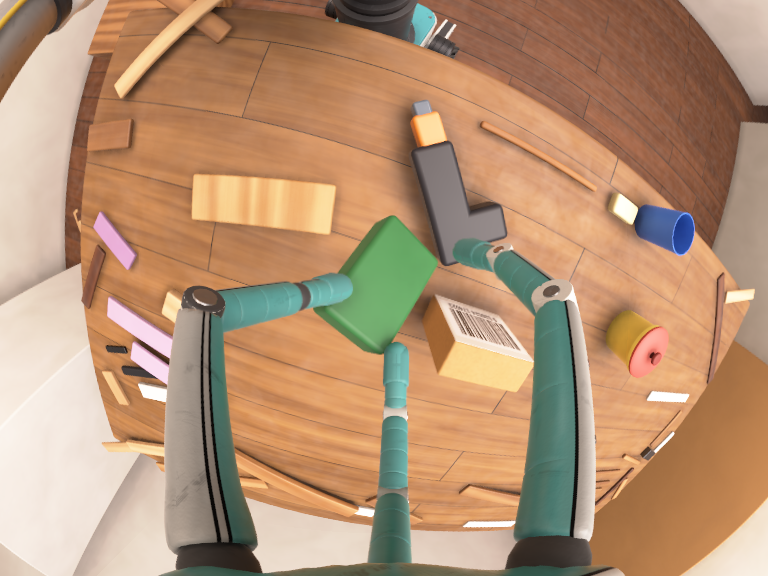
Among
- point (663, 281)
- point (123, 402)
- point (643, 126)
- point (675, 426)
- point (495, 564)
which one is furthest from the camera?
point (495, 564)

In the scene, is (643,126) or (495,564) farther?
(495,564)

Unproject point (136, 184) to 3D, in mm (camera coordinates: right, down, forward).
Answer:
(-408, -170, 382)

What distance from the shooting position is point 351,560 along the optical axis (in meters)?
1.30

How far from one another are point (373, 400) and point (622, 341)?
480 mm

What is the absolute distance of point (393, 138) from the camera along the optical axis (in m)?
0.38

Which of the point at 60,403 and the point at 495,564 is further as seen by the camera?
the point at 495,564

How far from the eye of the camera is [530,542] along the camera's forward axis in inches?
1.36

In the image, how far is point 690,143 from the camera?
39.57 inches

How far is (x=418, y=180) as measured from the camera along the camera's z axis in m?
0.37

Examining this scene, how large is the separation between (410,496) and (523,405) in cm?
37.5

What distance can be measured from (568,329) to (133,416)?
90.3 centimetres

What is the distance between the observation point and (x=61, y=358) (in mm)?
660

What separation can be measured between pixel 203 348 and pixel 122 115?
0.56 m

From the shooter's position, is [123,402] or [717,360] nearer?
[123,402]

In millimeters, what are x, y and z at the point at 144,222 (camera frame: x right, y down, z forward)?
(-398, -109, 406)

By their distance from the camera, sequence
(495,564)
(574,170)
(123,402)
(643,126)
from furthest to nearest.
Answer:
(495,564)
(643,126)
(123,402)
(574,170)

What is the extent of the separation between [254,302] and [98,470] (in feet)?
5.51

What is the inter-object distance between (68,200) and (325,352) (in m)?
1.80

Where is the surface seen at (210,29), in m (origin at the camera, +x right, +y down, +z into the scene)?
(-0.255, -0.379, 0.296)

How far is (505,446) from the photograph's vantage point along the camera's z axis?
1.995 ft

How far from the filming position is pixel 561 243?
1.449ft

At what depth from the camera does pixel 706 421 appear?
803 mm
